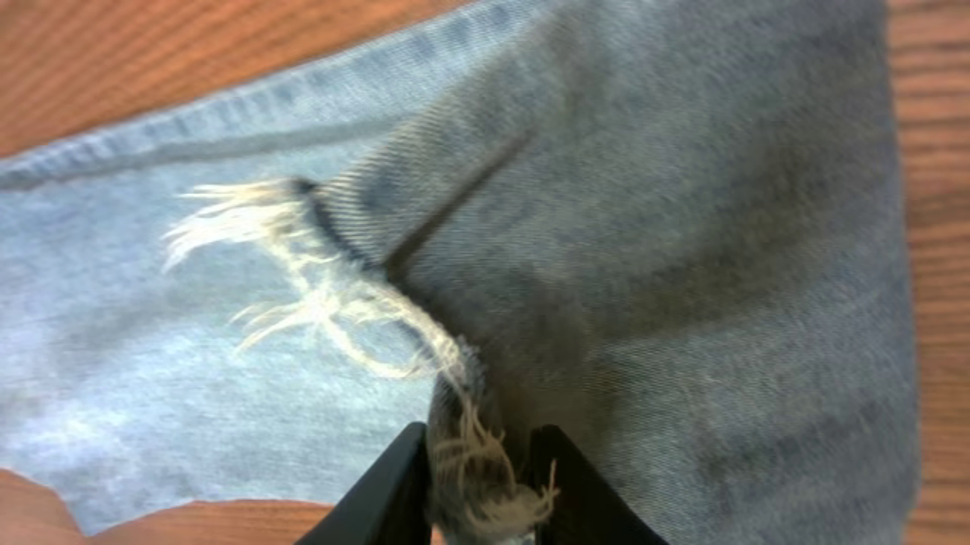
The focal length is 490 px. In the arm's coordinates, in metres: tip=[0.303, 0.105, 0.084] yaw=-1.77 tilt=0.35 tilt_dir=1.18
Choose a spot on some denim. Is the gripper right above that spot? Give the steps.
Denim: at (608, 165)
Spot straight below the gripper: (561, 298)
Gap right in the picture ~ 0.011 m
Gap up in the picture ~ 0.043 m
Picture right, in the arm's axes = (cos(yaw), sin(yaw)) = (cos(-1.77), sin(-1.77)) = (-0.198, -0.980)
Picture up, in the arm's axes = (-sin(yaw), cos(yaw)) = (0.980, -0.198)
Move = gap right * picture right + gap up * picture up = 0.011 * (-0.198, -0.980) + 0.043 * (0.980, -0.198) = (0.040, -0.019) m
New position = tip + move = (0.303, 0.105) + (0.040, -0.019) = (0.343, 0.086) m
Length of the move = sqrt(0.040**2 + (-0.019)**2) = 0.044 m
Lined up (within 0.02 m)? 0.044 >= 0.02, so no
